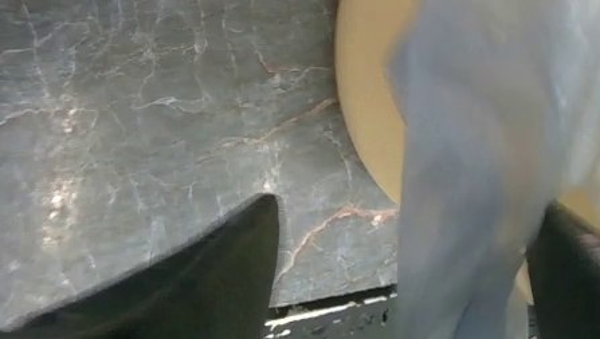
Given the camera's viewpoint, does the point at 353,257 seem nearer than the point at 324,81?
No

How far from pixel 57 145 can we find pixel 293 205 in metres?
0.102

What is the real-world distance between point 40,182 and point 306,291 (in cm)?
13.7

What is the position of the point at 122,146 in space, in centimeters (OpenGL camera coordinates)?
(-5.8, 0.8, -20.9)

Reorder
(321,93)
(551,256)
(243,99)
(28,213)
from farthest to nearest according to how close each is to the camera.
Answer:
(321,93)
(243,99)
(28,213)
(551,256)

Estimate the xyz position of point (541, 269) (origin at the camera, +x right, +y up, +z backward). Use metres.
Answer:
(0.052, -0.022, -0.120)

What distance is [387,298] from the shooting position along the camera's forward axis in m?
0.335

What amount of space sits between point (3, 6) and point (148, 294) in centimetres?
12.1

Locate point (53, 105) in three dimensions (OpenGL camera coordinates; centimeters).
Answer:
(-7.4, 2.0, -19.1)

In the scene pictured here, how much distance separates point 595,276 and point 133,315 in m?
0.067

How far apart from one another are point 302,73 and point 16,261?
118mm

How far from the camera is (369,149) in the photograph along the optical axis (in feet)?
0.841

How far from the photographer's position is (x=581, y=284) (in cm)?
9.1

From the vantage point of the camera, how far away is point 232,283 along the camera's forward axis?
0.112 meters

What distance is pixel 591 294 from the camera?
86mm

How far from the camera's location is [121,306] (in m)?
0.084

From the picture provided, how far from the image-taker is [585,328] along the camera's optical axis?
90 mm

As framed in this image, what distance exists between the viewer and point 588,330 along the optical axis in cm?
8.9

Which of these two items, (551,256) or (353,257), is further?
(353,257)

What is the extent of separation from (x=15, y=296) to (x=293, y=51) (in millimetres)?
127

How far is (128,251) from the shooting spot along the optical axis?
0.228m

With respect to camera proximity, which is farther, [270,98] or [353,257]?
[353,257]

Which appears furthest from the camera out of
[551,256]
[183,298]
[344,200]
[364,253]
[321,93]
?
[364,253]
